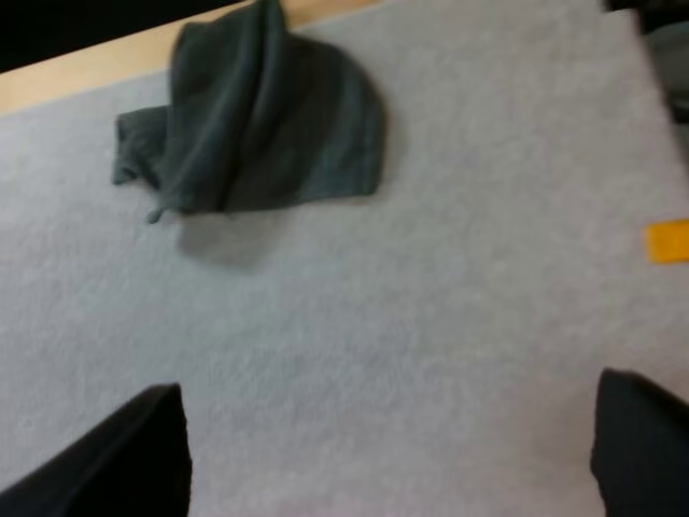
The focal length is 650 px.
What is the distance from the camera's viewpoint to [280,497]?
0.413 metres

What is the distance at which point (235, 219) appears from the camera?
521mm

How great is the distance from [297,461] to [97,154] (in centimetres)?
34.5

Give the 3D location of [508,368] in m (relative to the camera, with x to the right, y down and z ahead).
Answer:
(0.098, 0.063, 0.413)

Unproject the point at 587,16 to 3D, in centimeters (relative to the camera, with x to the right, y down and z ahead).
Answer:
(18.4, -19.8, 51.9)

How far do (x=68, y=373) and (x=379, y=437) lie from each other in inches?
9.69

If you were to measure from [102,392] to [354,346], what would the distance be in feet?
0.624

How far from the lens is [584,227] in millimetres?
443

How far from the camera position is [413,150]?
506mm

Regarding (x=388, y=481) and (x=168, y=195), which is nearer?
(x=388, y=481)

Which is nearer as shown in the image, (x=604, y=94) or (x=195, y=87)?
(x=604, y=94)

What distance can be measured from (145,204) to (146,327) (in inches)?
4.53

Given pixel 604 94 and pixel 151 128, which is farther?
pixel 151 128

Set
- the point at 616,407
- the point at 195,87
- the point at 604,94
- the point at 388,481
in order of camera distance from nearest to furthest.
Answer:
the point at 616,407 < the point at 388,481 < the point at 604,94 < the point at 195,87

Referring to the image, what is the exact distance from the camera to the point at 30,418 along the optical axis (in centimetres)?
48.7

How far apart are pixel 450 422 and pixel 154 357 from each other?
0.222 metres

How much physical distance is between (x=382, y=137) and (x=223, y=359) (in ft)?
0.684

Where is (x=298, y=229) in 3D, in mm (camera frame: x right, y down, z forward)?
(-41, -30, 501)

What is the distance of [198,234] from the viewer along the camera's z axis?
1.718ft

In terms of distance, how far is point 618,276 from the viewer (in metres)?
0.422

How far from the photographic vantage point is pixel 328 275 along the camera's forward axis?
0.476m

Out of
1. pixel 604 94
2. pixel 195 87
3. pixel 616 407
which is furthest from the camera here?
pixel 195 87

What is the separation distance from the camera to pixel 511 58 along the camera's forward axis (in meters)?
0.519
